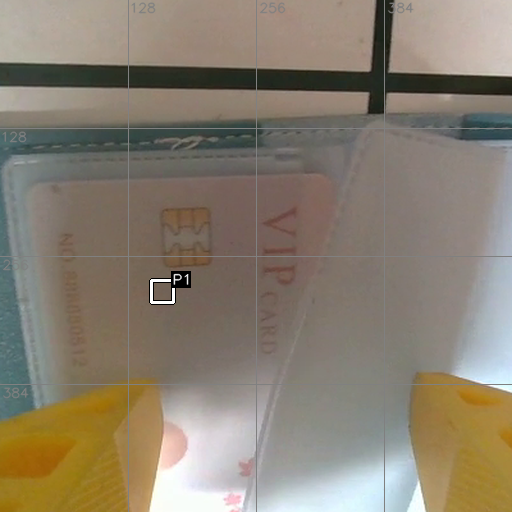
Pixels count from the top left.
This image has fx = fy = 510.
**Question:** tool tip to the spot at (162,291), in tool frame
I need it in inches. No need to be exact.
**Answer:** 1 in left, 1 in up and 0 in forward.

